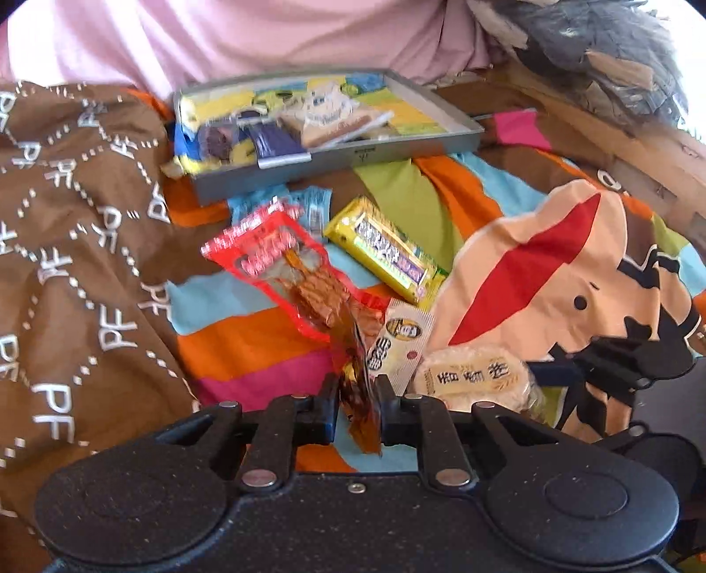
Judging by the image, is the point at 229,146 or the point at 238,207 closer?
the point at 238,207

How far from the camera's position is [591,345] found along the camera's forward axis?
0.181 metres

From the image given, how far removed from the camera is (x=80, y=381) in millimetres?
133

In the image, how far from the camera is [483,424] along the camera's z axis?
3.25 inches

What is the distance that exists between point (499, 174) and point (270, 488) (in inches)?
16.95

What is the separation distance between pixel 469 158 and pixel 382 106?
0.156 meters

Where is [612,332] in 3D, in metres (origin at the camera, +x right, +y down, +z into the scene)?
(0.224, 0.025, 0.224)

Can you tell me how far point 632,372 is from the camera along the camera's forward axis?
0.456 feet

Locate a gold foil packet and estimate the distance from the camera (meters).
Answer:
(360, 418), 0.139 meters

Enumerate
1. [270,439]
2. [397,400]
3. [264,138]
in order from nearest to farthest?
1. [270,439]
2. [397,400]
3. [264,138]

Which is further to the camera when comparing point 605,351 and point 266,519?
point 605,351

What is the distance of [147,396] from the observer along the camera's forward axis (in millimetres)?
153

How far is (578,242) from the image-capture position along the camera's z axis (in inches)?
11.28

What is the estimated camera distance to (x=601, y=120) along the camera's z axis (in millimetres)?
404

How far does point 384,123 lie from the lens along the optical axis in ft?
1.109

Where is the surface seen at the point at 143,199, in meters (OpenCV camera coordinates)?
(-0.180, -0.088, 0.227)

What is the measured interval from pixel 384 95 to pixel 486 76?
27.9 cm

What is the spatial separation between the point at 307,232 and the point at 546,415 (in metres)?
0.231
